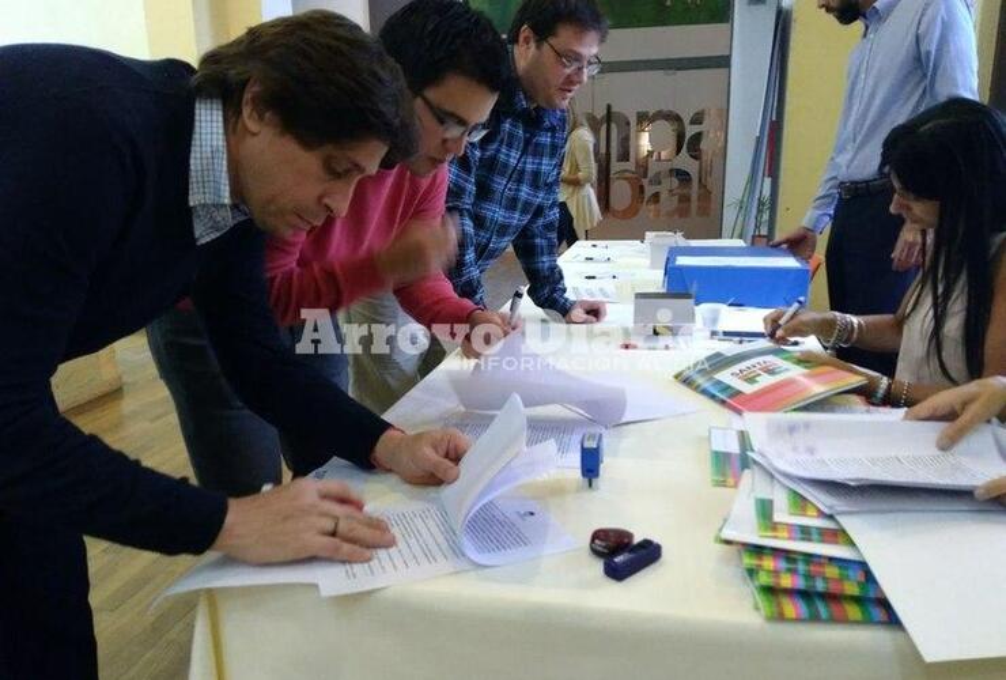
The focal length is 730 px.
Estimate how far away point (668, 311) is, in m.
1.750
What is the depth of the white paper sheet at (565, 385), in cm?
117.4
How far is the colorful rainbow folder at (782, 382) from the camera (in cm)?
125.1
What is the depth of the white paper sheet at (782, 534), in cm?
73.3
